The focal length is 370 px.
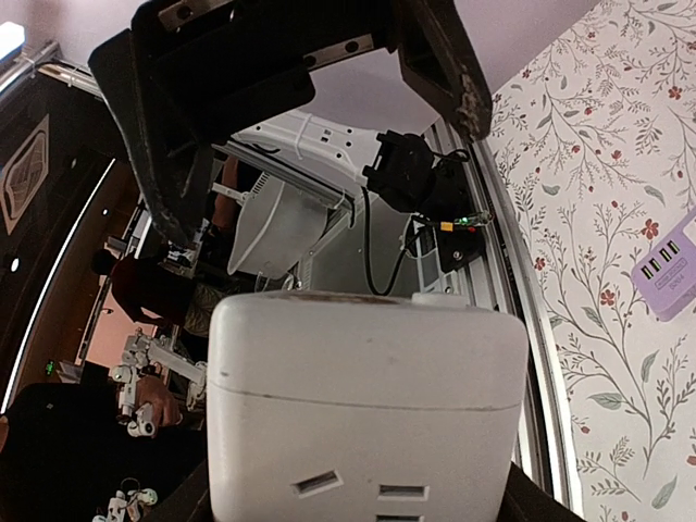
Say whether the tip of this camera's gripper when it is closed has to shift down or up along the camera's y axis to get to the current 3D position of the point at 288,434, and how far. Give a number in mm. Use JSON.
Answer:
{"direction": "up", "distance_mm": 26}

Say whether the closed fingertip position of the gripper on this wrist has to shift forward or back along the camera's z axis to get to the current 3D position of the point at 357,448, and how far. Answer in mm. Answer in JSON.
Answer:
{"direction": "back", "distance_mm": 41}

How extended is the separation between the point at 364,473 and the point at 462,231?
0.444m

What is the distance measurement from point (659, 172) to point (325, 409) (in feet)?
1.271

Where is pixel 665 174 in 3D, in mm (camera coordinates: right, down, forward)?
(304, -81, 261)

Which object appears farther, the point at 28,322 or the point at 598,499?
the point at 28,322

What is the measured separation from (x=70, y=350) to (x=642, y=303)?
203.28 inches

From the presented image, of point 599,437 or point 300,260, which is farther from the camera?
point 300,260

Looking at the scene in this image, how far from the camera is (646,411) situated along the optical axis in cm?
21.5

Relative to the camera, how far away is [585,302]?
0.303 m

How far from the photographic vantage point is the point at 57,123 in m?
2.917

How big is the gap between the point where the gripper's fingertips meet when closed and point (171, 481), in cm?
88.0

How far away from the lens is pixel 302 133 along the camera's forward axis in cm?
43.9

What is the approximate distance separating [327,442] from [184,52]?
14.0 cm

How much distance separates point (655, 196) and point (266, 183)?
95.1cm

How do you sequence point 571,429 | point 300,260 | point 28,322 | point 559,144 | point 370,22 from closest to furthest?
point 370,22, point 571,429, point 559,144, point 300,260, point 28,322

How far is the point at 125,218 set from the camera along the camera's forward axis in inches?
174.95

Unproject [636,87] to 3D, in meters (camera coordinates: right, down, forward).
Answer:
(0.329, -0.196, 0.304)

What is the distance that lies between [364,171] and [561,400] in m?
0.328

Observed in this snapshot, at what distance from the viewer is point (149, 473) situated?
686mm

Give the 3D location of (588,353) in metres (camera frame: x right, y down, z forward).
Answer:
(0.218, 0.086, 0.282)

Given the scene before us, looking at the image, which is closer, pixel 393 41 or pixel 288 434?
pixel 288 434

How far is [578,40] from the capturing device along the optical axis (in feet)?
1.306

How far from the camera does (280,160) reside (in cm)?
71.8

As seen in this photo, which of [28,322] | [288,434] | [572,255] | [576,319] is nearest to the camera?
[288,434]

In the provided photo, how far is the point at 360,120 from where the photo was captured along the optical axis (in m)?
0.658

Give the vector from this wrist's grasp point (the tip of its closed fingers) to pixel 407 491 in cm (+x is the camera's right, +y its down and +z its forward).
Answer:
(0.8, -1.5, -4.2)
